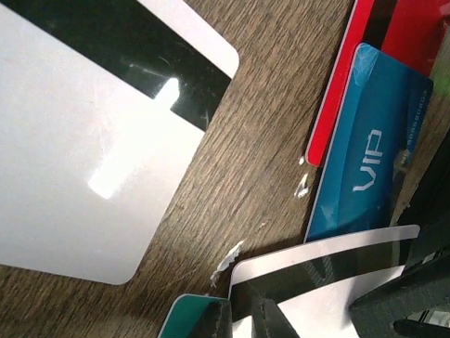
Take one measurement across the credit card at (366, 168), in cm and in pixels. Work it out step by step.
Actual size: about 5.8 cm
Edges: (349, 232), (396, 61)
Size in pixels = sqrt((396 - 349)^2 + (232 - 61)^2) = 177 px
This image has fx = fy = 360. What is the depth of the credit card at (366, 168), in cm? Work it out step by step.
Depth = focal length * actual size / size in pixels = 360 * 5.8 / 177 = 11.8 cm
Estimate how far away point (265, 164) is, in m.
0.09
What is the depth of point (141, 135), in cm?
6.7
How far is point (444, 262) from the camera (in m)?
0.11
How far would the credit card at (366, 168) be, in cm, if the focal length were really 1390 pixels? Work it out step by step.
Depth = focal length * actual size / size in pixels = 1390 * 5.8 / 177 = 45.5 cm
